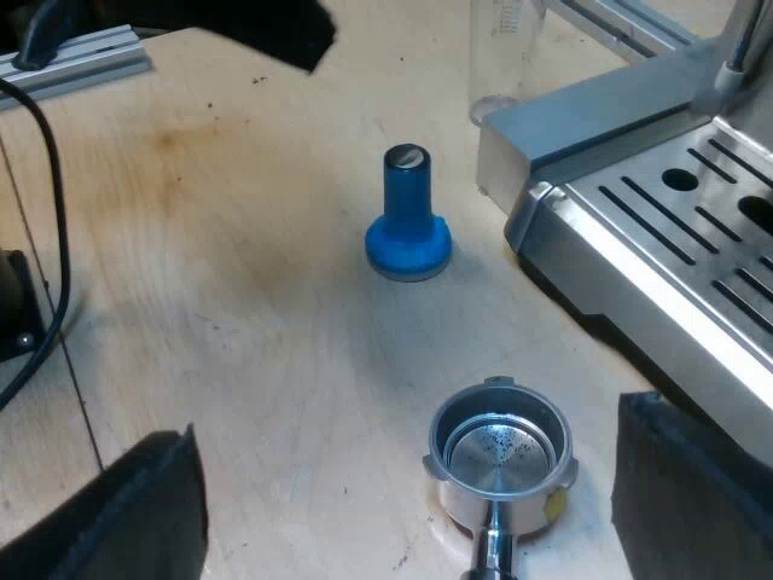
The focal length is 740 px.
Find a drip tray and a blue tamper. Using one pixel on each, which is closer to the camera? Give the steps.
Drip tray: at (654, 242), depth ≈ 36.1 cm
Blue tamper: at (408, 241), depth ≈ 41.3 cm
Depths: 36.1 < 41.3
Answer: drip tray
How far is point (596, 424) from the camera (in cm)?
35.9
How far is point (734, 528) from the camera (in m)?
0.077
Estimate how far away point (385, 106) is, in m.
0.541
